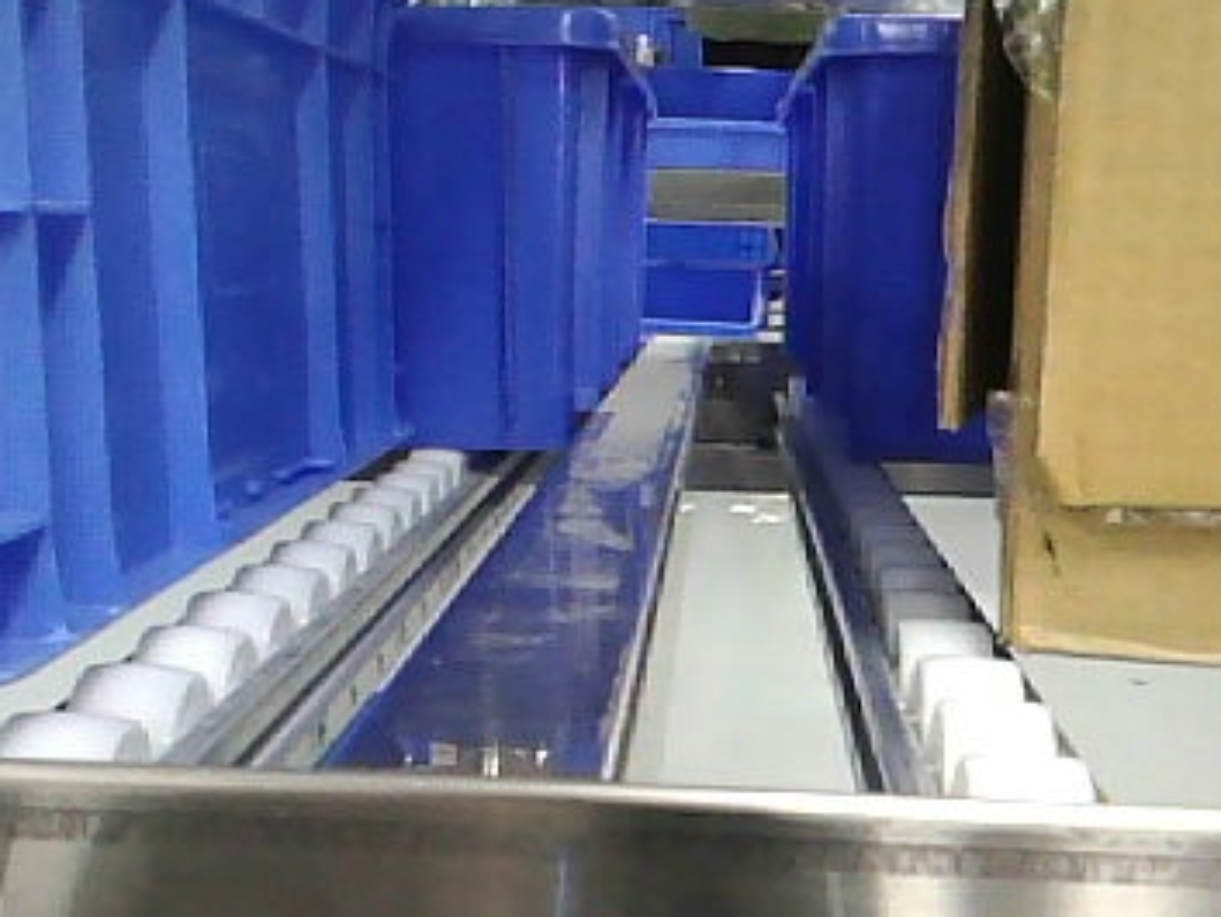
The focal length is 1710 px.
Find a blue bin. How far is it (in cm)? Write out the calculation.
Location: (524, 105)
Edge pixels: (520, 12), (520, 448)
Size in the image = 448 − 12 = 436 px
Real size ≈ 18.0 cm
Depth = focal length × real size ÷ size in the image = 1710 × 18.0 ÷ 436 = 70.6 cm
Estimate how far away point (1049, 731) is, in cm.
37.0
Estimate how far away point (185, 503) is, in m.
0.420
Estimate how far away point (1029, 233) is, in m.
0.374
